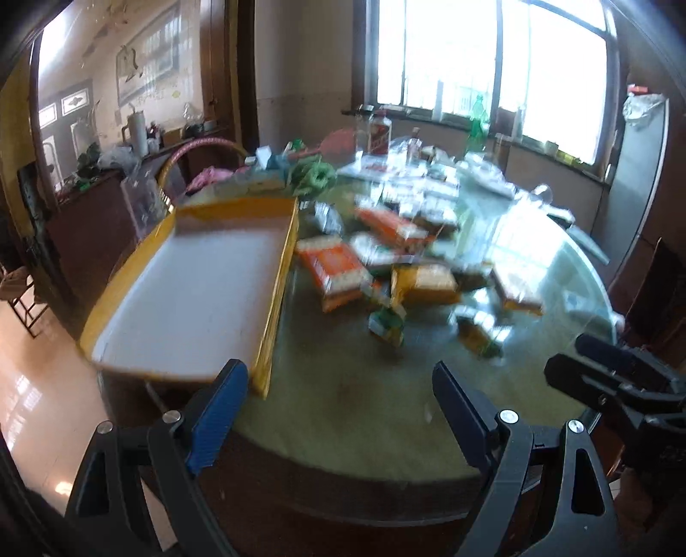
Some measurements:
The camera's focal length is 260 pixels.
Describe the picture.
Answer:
Black gripper arms reach toward a round glass-topped table holding a yellow-edged tray with a white inside, several small packets and assorted clutter, in a room with a bright window.
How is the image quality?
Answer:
Somewhat blurry, with an overexposed window.
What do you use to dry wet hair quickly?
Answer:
A hair dryer
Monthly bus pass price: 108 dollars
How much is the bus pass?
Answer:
108 dollars
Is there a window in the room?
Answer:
Yes, there is a window at the back of the room.
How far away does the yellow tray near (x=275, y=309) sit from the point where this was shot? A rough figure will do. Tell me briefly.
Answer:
The yellow tray near (x=275, y=309) sits 233 millimeters from the camera.
